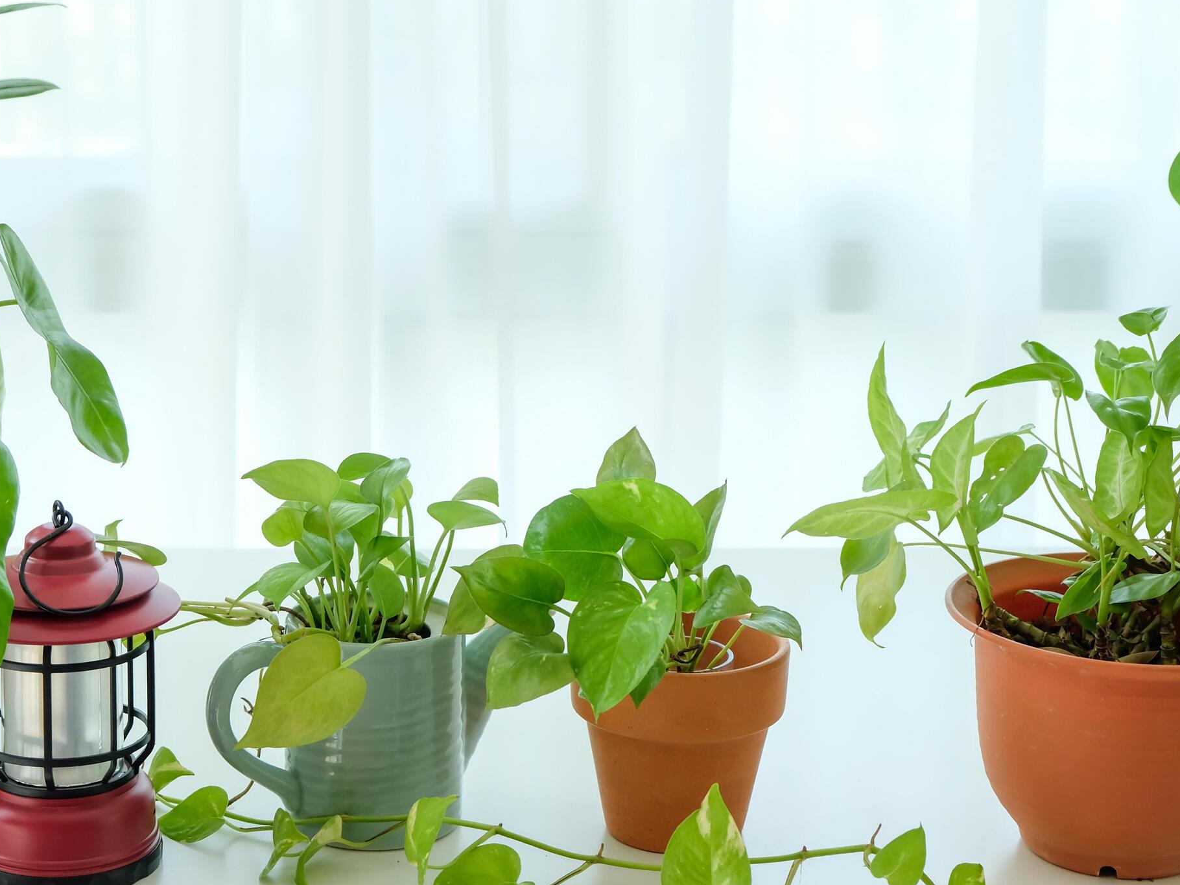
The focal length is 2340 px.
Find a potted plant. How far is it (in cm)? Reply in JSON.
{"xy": [641, 644], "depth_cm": 108.6}
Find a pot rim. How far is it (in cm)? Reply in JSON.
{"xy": [1093, 665], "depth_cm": 113.8}
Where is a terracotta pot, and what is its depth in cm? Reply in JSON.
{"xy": [1107, 734], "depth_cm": 114.5}
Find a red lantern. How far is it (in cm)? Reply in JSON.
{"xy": [69, 724], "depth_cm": 118.8}
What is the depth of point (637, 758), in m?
1.186
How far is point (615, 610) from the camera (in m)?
1.110
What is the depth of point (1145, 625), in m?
1.194
